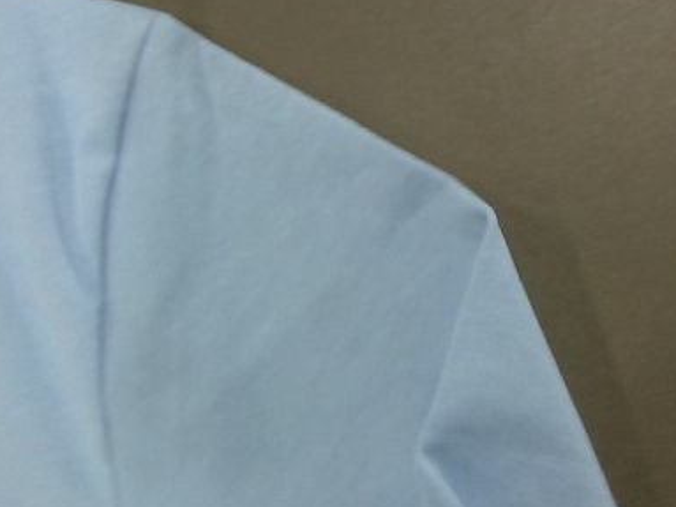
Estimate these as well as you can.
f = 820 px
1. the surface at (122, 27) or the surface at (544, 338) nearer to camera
When the surface at (122, 27) and the surface at (544, 338) are compared by distance to the camera, the closer is the surface at (544, 338).
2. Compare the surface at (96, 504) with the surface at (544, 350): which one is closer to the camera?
Comparing the surface at (96, 504) and the surface at (544, 350), the smaller distance from the camera belongs to the surface at (544, 350).
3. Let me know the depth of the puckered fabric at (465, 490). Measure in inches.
Seen from the camera, the puckered fabric at (465, 490) lies at a depth of 7.3 in.
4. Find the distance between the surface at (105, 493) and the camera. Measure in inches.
The camera is separated from the surface at (105, 493) by 8.6 in.
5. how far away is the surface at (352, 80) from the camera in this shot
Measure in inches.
The surface at (352, 80) appears at a camera distance of 8.6 in.
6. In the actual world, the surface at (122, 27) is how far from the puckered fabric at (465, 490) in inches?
Measured in 3D, the distance from the surface at (122, 27) to the puckered fabric at (465, 490) is 6.4 in.
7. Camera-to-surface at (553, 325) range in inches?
The camera is separated from the surface at (553, 325) by 7.7 in.
